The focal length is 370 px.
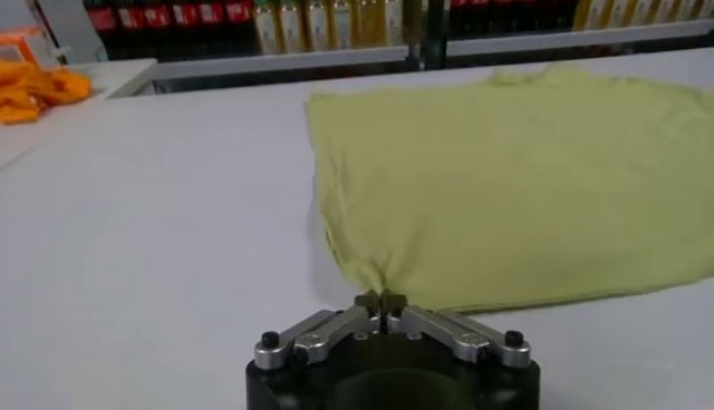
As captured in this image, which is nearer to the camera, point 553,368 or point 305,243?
point 553,368

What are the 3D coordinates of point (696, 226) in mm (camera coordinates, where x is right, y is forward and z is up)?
(270, 290, -13)

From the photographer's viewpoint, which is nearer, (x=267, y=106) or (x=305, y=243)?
(x=305, y=243)

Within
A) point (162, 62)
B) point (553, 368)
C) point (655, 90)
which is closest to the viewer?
point (553, 368)

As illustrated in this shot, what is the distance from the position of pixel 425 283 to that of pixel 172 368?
0.562ft

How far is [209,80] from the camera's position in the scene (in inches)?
47.97

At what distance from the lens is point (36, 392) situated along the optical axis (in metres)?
0.20

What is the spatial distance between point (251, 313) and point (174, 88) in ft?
4.02

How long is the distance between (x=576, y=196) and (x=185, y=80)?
1.24 metres

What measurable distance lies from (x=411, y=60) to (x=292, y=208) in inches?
34.79

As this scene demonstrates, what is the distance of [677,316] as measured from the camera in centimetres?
22.7

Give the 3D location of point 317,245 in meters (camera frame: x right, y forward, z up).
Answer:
(-0.032, 0.294, -0.028)

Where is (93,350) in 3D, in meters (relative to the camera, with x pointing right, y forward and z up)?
(-0.163, 0.225, -0.086)

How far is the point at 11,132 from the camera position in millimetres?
507

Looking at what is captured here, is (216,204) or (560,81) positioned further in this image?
(560,81)

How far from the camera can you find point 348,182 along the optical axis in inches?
13.84

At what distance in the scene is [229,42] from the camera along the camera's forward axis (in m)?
1.04

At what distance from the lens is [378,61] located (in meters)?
1.09

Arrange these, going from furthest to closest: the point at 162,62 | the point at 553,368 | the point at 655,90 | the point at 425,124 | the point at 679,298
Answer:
the point at 162,62 > the point at 655,90 > the point at 425,124 > the point at 679,298 > the point at 553,368

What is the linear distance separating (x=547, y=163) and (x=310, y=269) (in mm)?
263

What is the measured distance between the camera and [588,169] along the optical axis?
35.9 centimetres

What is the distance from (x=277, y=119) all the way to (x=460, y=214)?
0.30m

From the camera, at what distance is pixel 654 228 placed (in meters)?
0.29
